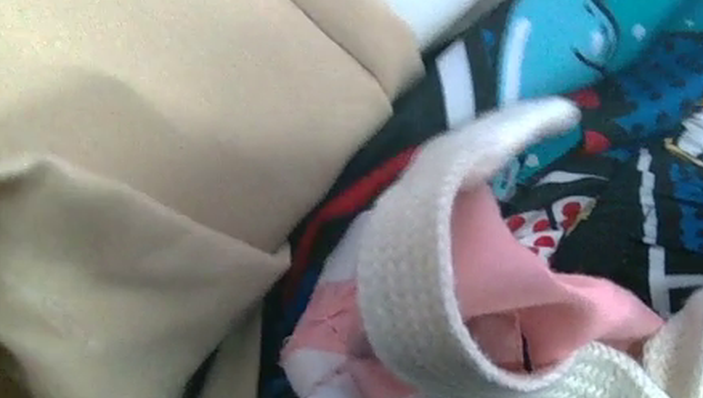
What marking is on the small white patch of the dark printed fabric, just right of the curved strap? It has red dots on a white background.
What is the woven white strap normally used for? Carrying or tying something
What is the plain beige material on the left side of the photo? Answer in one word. Fabric
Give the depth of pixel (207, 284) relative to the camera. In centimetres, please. 11.6
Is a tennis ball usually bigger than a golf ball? Yes, a tennis ball is usually bigger than a golf ball.
